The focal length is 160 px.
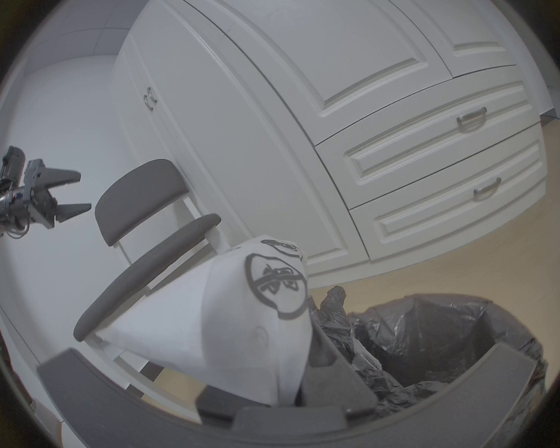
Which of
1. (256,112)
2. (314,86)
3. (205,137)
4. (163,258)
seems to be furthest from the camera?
(205,137)

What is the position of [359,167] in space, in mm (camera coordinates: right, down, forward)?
(187, -134, 330)

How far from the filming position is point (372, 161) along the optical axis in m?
0.311

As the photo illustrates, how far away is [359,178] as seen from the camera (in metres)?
0.342

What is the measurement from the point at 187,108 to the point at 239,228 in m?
0.470

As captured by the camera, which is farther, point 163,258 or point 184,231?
point 184,231

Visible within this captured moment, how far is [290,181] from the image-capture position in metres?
0.413

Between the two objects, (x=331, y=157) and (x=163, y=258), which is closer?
(x=163, y=258)

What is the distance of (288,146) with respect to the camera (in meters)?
0.371

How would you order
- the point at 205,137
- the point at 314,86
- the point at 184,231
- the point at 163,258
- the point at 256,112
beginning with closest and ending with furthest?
the point at 163,258 → the point at 184,231 → the point at 314,86 → the point at 256,112 → the point at 205,137

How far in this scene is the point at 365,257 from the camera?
43.2 cm

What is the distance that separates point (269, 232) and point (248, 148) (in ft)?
0.894

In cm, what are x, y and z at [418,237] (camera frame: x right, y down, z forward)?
(38.1, 3.7, 34.0)

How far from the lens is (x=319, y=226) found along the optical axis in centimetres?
44.4

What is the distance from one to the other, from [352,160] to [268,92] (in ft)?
0.872

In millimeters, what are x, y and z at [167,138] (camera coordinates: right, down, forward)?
(-452, -344, 493)

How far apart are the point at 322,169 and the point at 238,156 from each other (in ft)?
0.807

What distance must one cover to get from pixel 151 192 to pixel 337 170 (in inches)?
24.43

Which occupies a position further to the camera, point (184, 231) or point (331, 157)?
point (331, 157)

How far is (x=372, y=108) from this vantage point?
10.20 inches

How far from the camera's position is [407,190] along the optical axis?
1.008 ft

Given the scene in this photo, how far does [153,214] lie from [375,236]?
748 mm

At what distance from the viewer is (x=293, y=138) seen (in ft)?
1.168
